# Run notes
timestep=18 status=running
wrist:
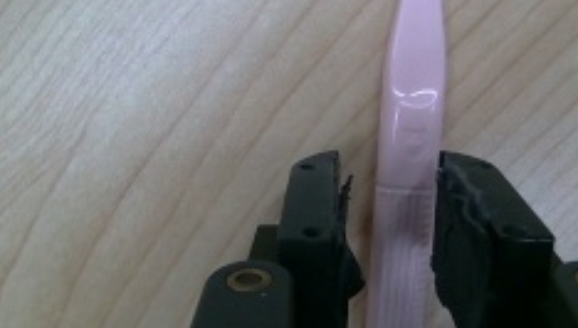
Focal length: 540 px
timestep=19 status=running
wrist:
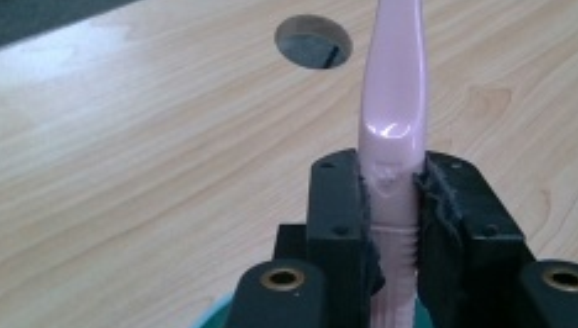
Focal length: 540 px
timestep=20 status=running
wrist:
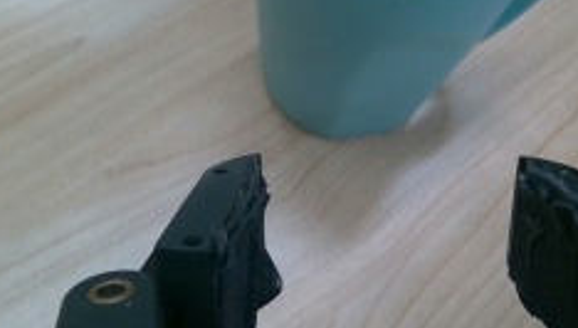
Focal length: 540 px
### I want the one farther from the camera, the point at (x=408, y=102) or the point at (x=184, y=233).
the point at (x=408, y=102)

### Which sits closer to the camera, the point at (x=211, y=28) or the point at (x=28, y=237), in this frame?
the point at (x=28, y=237)

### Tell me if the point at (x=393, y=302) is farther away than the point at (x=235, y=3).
nope

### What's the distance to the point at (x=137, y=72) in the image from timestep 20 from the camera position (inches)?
8.9 inches

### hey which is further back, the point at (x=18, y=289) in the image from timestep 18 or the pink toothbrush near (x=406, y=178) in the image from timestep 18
the point at (x=18, y=289) in the image from timestep 18

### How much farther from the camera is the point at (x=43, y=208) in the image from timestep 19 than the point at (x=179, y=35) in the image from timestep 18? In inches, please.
5.9 inches

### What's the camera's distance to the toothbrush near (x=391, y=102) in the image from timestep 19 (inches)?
3.7 inches

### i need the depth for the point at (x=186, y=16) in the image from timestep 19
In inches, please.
13.8 inches

